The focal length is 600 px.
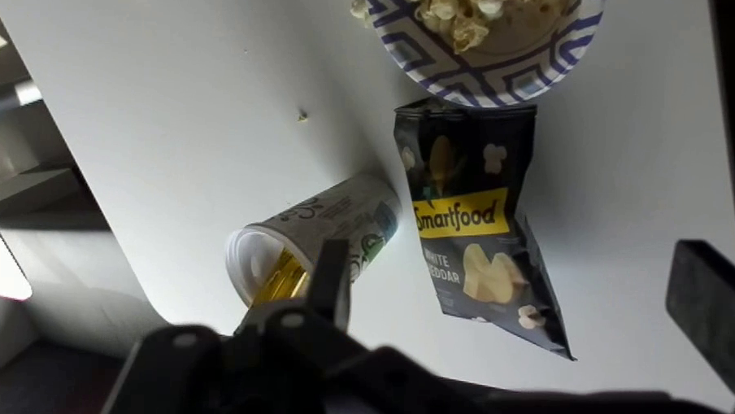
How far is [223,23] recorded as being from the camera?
19.97 inches

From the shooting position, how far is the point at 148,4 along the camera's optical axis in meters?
0.559

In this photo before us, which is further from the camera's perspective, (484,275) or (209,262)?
(209,262)

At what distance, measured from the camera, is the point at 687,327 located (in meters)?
0.150

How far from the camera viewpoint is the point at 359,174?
487 mm

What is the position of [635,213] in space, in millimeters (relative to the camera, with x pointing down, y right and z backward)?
(4, 164, -358)

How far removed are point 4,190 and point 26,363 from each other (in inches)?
25.90

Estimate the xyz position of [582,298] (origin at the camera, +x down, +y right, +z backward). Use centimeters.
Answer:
(6.4, 15.0, -41.1)

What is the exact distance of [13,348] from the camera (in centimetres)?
226.6

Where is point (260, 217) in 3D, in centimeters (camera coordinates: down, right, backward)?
(1.1, -10.7, -60.9)

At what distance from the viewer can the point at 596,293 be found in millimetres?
402

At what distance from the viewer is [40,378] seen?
6.622ft

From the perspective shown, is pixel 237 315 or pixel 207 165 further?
pixel 237 315

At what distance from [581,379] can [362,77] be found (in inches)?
11.02

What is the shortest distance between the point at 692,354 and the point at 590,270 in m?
0.081

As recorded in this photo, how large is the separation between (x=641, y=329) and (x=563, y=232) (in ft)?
0.271

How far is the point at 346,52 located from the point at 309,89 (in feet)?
0.183

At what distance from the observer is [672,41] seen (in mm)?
302

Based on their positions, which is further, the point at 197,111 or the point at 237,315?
the point at 237,315

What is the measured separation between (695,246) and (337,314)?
9.2cm

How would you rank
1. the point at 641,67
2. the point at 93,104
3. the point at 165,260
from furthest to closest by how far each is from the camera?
the point at 165,260, the point at 93,104, the point at 641,67

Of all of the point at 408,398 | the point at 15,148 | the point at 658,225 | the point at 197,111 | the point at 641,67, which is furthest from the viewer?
the point at 15,148

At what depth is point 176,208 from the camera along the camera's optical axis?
706 millimetres
